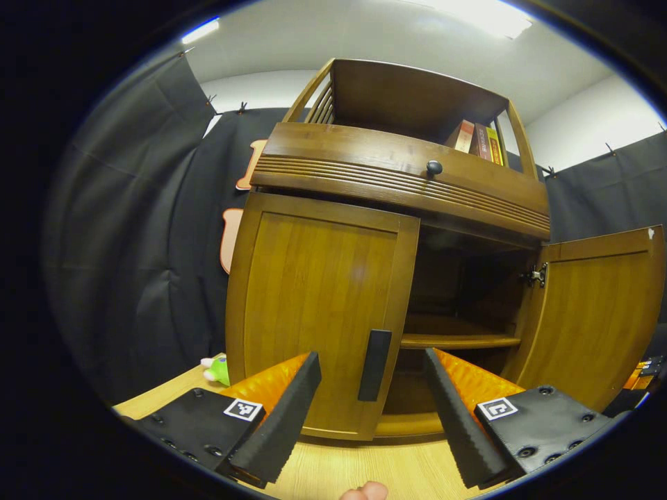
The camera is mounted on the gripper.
Query: Find a little round black knob and give the pixel.
Result: (435, 167)
Query: Depth estimate for the spot at pixel (280, 282), please. Answer in centimetres. Number only.
Result: 31.8
Query: What's the distance from my viewpoint to the shelf @ (458, 340), in centimetres? Number only.
Result: 31.1
Query: Where in the image can you see a green plush toy?
Result: (217, 369)
